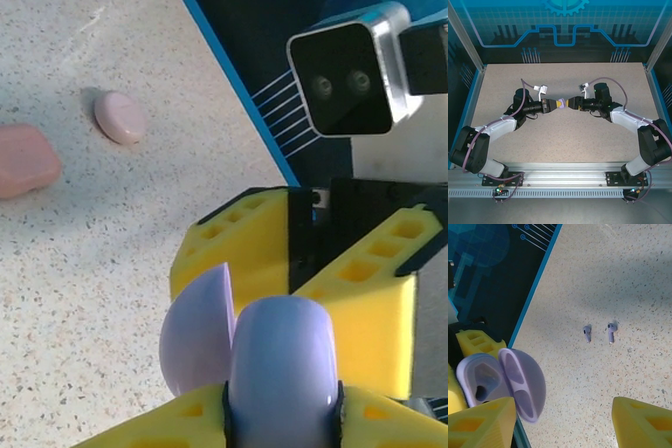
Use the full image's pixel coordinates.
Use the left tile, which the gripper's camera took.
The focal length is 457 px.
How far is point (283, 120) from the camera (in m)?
0.734
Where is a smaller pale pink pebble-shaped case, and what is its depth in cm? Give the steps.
Location: (120, 116)
Endpoints: (106, 92), (132, 143)
Span in pixels = sqrt((132 - 106)**2 + (143 - 92)**2) = 57 px
Real span ~ 4.8 cm
Depth = focal length * real span / span in pixels = 457 * 4.8 / 57 = 38.5 cm
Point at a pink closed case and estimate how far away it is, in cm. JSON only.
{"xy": [8, 159], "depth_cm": 27.8}
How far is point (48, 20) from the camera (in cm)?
39.7
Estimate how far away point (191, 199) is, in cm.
46.1
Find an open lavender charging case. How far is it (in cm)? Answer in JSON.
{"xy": [282, 400], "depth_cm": 7.5}
